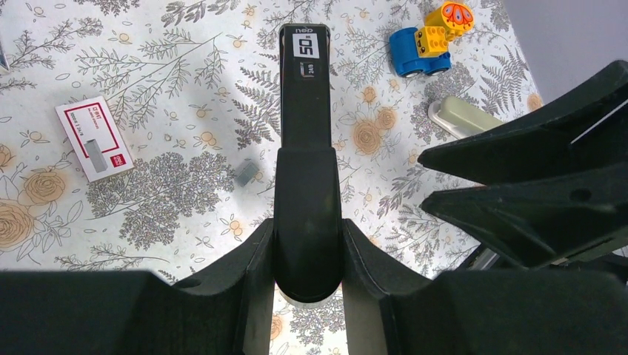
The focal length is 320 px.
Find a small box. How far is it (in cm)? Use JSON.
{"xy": [86, 117], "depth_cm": 27.0}
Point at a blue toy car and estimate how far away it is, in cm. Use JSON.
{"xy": [411, 64], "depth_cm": 41.1}
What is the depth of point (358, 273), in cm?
8.3
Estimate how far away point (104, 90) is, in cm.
29.0
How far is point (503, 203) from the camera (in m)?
0.177
